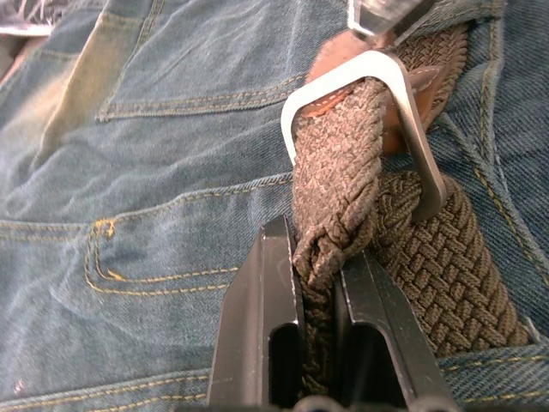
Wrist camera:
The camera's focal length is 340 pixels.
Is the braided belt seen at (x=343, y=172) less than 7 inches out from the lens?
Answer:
Yep
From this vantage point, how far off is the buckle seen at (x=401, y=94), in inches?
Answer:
3.1 inches
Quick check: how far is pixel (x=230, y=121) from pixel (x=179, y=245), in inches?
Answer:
2.9 inches
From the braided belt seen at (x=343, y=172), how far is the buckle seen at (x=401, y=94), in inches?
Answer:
0.9 inches
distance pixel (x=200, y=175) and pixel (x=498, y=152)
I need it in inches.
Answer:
4.4 inches
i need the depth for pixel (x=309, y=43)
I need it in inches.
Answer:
6.7 inches
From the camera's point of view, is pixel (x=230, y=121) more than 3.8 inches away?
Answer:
Yep
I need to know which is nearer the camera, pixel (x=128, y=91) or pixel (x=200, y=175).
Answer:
Pixel (x=200, y=175)
